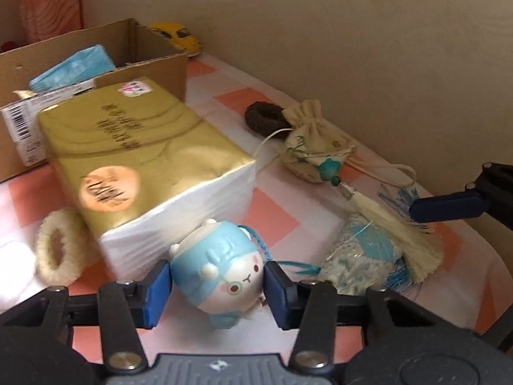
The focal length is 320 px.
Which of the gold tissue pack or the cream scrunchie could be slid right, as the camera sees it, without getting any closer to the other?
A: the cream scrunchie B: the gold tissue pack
B: the gold tissue pack
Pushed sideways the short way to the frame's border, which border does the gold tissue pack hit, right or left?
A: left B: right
A: left
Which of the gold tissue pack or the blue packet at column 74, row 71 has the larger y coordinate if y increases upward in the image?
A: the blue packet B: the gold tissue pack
A: the blue packet
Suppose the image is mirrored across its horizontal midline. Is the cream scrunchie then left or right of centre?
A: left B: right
A: left
